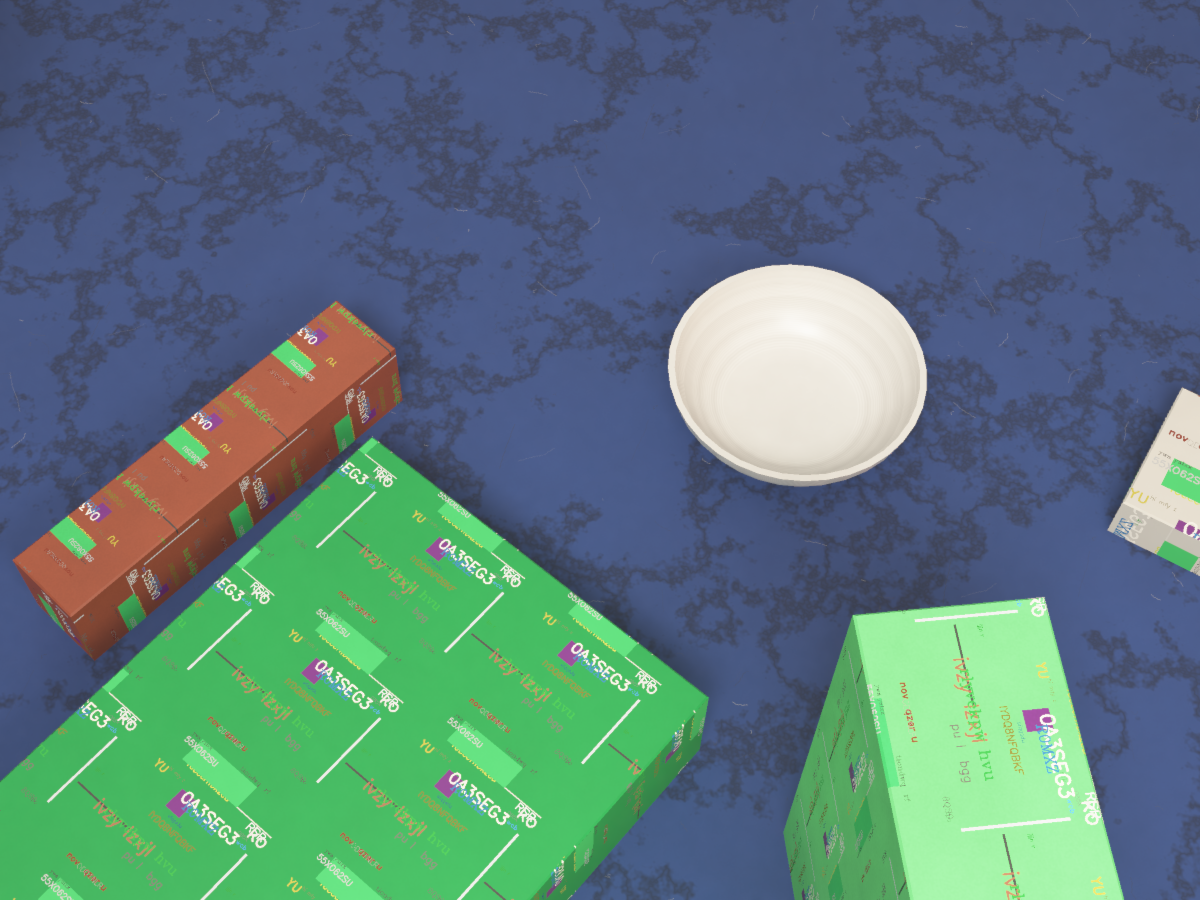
> What's the z-distance of the box at (211, 479) from the camera (cm)? Return JSON.
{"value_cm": 76.1}
> Is distance camera to the bowl at (797, 375) smaller than 40 cm? Return JSON.
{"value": false}
> I want the one farther from the camera, the surface at (1178, 527) or the surface at (1130, 36). Return JSON.
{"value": "surface at (1130, 36)"}
